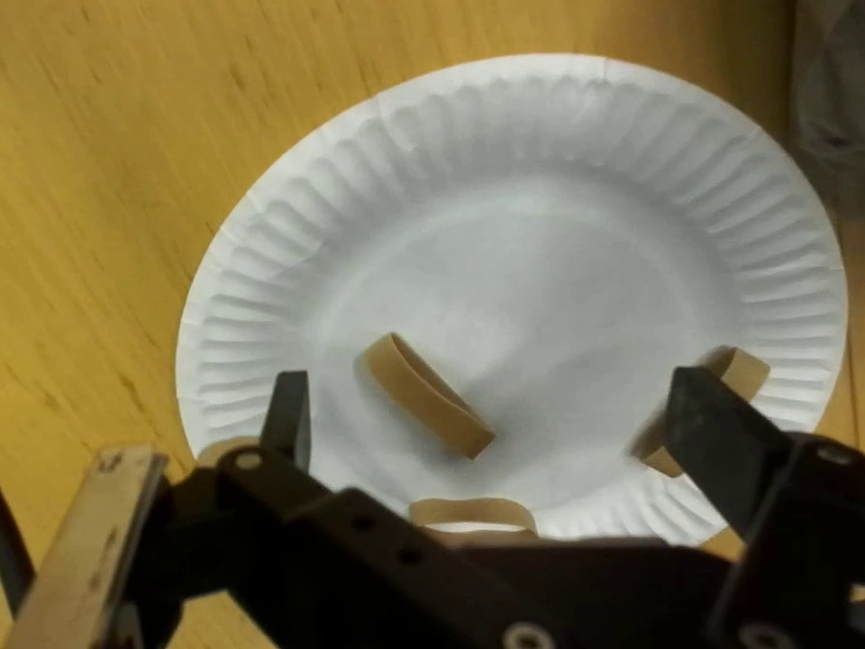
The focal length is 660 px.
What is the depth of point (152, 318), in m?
0.232
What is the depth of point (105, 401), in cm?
24.9
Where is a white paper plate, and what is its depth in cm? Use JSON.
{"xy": [537, 98], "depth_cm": 19.1}
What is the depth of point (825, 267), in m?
0.210
